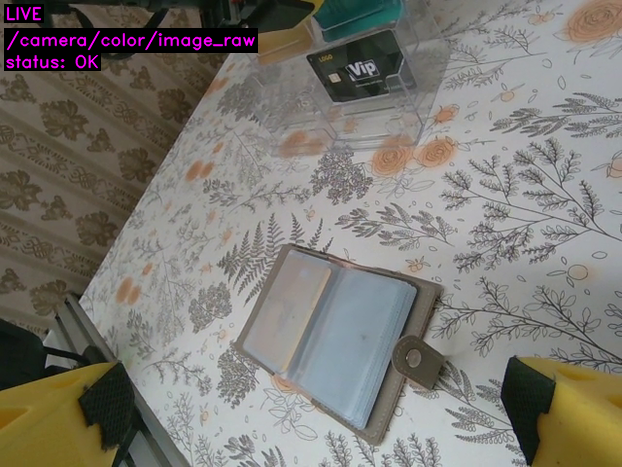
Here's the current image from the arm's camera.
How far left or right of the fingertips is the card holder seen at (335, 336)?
15 mm to the right
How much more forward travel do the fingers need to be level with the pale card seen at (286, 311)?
approximately 182 mm
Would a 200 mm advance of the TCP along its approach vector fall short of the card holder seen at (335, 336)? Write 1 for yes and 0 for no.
0
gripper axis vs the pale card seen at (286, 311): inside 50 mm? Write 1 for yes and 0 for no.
0
